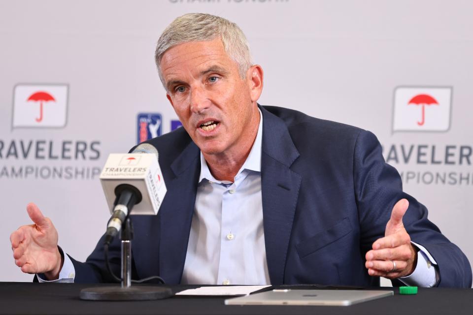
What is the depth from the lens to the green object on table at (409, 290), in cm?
436.8
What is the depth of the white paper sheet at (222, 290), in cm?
441.7
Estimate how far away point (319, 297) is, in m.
4.274
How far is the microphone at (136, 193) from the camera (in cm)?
431.6
